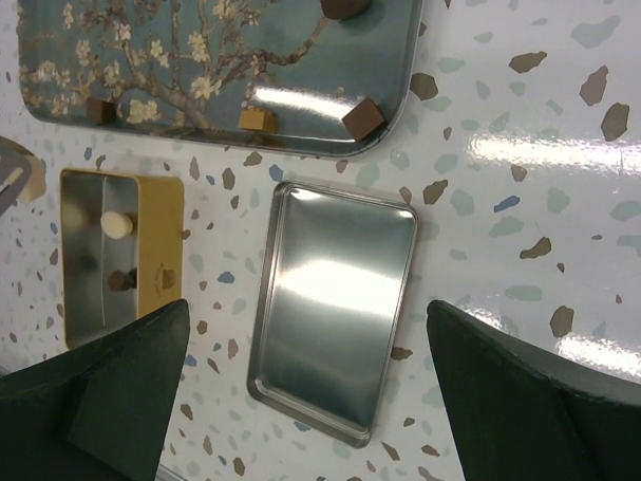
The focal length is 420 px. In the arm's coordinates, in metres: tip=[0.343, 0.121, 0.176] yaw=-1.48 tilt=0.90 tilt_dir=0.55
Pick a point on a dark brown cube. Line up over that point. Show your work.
Dark brown cube: pixel (364, 118)
Going straight down, the gripper lands at: (422, 266)
Gap right in the picture ≈ -0.034 m
Gap up in the picture ≈ 0.100 m
Picture right, in the arm's axes = (cos(yaw), sin(yaw)) = (cos(-1.48), sin(-1.48)) = (0.091, -0.996)
Picture up, in the arm's axes = (-sin(yaw), cos(yaw)) = (0.996, 0.091)
Move = gap right · picture right + gap up · picture up = -0.034 · (0.091, -0.996) + 0.100 · (0.996, 0.091) = (0.097, 0.043) m
New position = tip + move = (0.343, 0.121) + (0.097, 0.043) = (0.440, 0.164) m
Distance to move = √(0.097² + 0.043²) = 0.106 m
Lined up already (within 0.02 m)? 0.106 ≥ 0.02, so no
